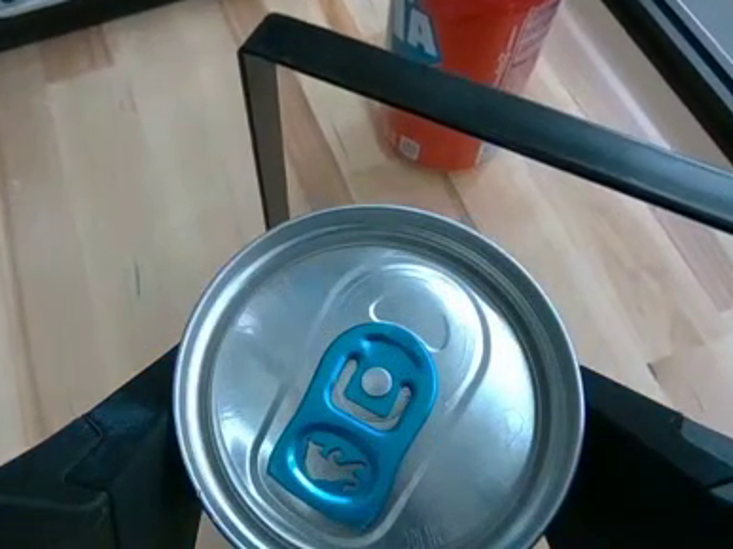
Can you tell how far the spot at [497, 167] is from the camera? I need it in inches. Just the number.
12.5

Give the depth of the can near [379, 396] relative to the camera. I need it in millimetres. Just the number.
79

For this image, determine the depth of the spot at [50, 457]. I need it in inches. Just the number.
2.5

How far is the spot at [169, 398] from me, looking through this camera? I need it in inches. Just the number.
3.1

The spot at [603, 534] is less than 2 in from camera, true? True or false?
False.

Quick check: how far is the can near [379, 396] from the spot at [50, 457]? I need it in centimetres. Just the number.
3.9

